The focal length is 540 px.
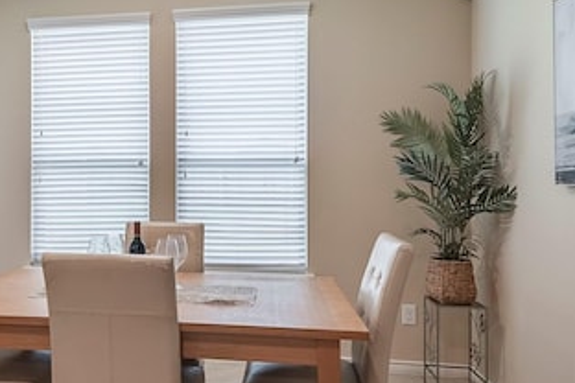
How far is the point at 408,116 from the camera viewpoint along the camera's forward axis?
11.1ft

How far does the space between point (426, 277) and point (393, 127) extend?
0.91 metres

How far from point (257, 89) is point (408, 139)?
97cm

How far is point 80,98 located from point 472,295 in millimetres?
2685

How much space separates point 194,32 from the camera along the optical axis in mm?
3544

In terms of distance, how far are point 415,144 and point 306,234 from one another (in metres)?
0.85

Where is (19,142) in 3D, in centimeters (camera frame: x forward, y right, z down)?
(354, -189, -34)

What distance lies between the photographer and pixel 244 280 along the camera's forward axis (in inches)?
96.9

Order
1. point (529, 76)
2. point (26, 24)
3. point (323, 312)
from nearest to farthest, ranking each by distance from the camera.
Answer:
point (323, 312) < point (529, 76) < point (26, 24)

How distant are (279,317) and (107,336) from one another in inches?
22.2

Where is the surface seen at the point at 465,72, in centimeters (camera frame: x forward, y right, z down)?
(362, 105, -73)

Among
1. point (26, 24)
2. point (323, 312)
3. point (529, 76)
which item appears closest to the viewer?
point (323, 312)

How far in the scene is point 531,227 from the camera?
112 inches

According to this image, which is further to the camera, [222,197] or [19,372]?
[222,197]

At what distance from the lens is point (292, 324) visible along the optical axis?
173cm

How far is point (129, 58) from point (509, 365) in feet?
9.34

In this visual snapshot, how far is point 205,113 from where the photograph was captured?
11.7 ft

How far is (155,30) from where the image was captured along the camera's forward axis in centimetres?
353

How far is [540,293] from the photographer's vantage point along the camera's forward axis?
2.77 m

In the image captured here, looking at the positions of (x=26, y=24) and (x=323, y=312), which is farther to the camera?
(x=26, y=24)

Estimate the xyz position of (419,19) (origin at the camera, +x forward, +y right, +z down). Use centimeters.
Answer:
(358, 78, -107)

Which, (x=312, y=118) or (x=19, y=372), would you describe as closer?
(x=19, y=372)

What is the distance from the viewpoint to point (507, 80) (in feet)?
10.2
